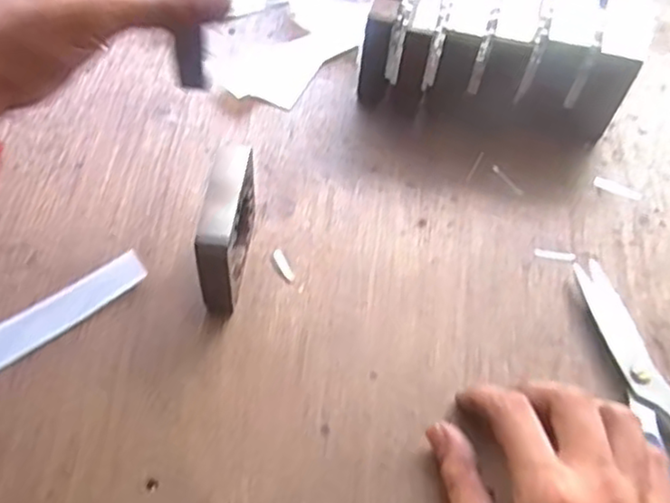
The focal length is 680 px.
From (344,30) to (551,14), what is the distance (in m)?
0.165

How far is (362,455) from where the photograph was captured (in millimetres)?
370

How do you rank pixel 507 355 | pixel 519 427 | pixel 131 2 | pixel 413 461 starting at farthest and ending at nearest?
1. pixel 507 355
2. pixel 413 461
3. pixel 519 427
4. pixel 131 2

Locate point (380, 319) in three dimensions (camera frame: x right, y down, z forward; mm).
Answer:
(27, 41, 417)

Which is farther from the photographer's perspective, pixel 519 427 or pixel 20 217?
pixel 20 217

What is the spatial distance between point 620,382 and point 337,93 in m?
0.276

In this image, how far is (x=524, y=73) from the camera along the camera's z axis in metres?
0.470

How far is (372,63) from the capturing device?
19.29 inches

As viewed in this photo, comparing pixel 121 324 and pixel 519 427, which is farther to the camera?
pixel 121 324

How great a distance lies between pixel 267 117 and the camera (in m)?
0.500

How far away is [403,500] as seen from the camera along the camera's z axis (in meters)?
0.359

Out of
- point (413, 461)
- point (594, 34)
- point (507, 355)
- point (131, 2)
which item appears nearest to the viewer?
point (131, 2)

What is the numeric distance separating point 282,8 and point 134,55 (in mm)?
134

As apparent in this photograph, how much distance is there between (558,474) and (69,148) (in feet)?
1.226

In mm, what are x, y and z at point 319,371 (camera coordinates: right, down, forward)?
(-10, 69, 395)

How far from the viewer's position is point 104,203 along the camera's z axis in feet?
1.474

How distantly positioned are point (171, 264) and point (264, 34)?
23.0 centimetres

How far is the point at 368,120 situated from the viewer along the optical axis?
509mm

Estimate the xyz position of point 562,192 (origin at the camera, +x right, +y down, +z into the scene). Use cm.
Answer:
(15.1, -4.0, 47.5)

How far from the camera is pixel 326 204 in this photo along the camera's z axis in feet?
1.511

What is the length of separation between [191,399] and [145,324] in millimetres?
57

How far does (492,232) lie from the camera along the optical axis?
0.456 m

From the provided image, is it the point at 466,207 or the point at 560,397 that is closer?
the point at 560,397
